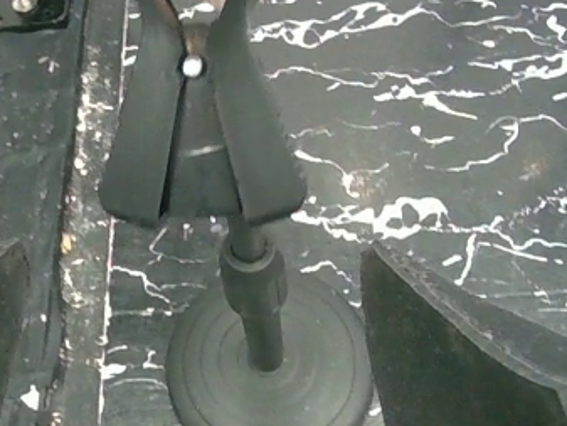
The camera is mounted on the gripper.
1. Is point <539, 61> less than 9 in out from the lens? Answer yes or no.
no
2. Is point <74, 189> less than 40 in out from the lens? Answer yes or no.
yes
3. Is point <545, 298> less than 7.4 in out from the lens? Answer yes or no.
no
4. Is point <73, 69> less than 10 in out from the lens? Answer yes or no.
no
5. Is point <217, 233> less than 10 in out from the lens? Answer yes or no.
no
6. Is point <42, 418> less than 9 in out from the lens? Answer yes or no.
no
